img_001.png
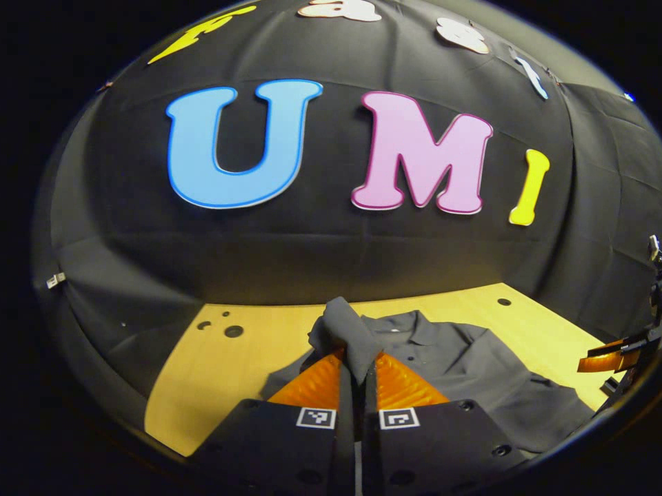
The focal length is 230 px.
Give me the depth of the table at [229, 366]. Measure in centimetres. 37.4
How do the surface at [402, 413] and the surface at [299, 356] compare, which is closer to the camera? surface at [402, 413]
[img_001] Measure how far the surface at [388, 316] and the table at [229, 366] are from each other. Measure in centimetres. 42.3
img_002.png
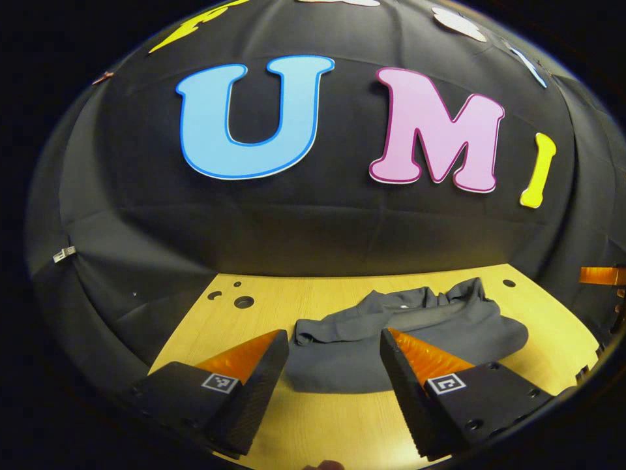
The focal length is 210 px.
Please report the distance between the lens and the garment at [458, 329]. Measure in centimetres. 34.3
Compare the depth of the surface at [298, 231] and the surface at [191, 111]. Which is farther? surface at [298, 231]
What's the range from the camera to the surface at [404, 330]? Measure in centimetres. 36.4
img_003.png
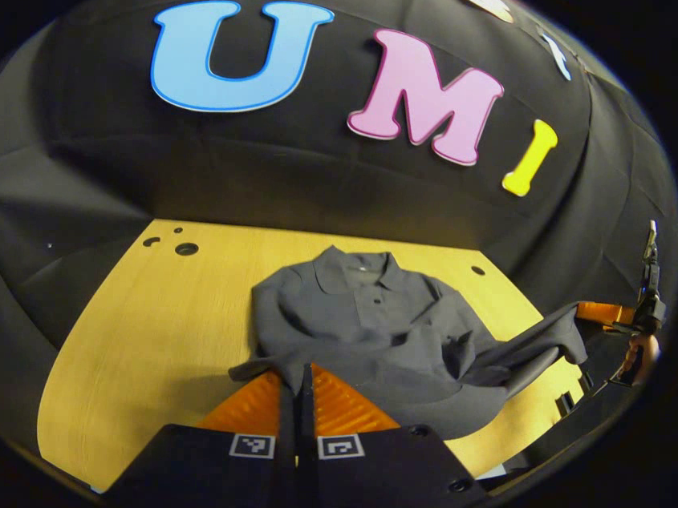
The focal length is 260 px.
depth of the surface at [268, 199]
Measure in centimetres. 57.8
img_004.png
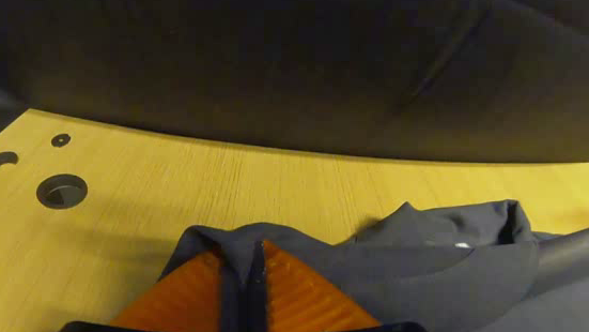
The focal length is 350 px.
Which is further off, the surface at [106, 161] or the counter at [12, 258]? surface at [106, 161]
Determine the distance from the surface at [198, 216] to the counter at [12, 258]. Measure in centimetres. 18.3
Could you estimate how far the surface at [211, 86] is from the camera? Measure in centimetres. 30.5
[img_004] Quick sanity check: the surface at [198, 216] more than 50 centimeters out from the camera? No.
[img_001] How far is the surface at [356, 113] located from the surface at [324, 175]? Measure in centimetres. 16.5
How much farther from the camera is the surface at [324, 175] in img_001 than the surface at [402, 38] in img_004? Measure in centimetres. 16.7
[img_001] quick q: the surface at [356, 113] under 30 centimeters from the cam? No.
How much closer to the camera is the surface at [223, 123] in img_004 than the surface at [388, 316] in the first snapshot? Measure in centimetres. 19.0
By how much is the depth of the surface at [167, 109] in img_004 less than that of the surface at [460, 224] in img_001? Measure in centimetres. 16.2
